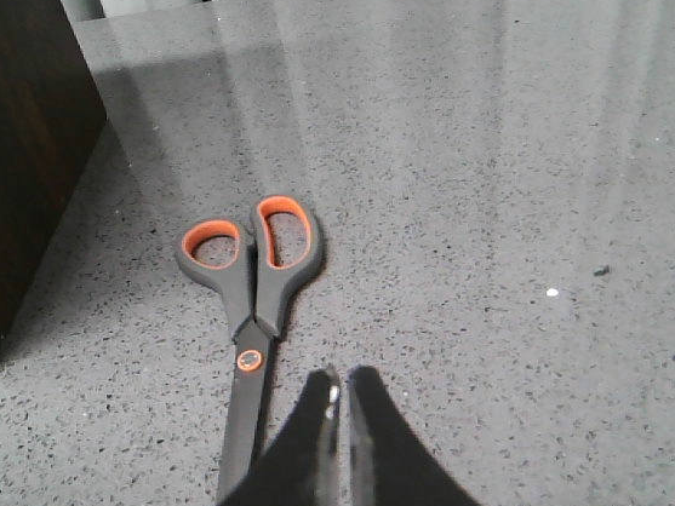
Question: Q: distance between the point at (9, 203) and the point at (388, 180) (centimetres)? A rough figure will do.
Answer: Roughly 21cm.

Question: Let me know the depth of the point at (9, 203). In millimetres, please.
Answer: Somewhere near 308mm.

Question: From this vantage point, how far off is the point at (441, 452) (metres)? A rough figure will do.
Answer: Close to 0.22m.

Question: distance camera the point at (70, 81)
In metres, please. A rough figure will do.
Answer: It's 0.40m away.

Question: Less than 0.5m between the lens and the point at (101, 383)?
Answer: yes

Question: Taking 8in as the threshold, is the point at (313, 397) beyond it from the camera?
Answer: no

